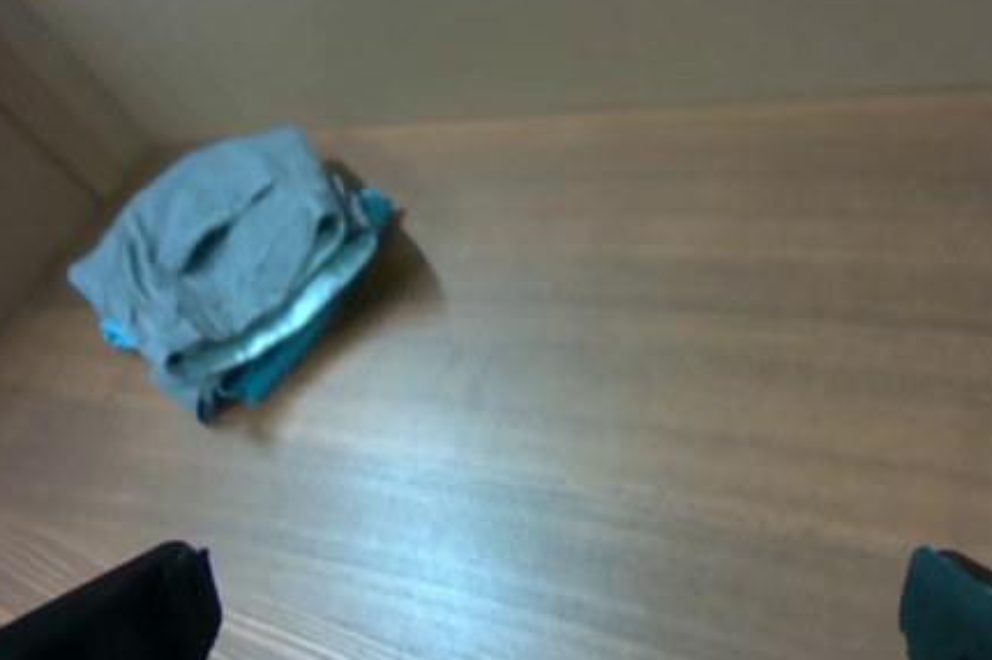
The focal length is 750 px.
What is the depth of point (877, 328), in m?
0.491
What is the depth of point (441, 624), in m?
0.472
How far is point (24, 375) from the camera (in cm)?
79.4
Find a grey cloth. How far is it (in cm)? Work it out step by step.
Position in the image: (234, 248)
Opposite edges: (133, 334), (323, 169)
Size in the image = sqrt((323 - 133)^2 + (334 - 169)^2) = 252 px
True size: about 20.9 cm
Distance = focal length * true size / size in the image = 750 * 20.9 / 252 = 62.2 cm
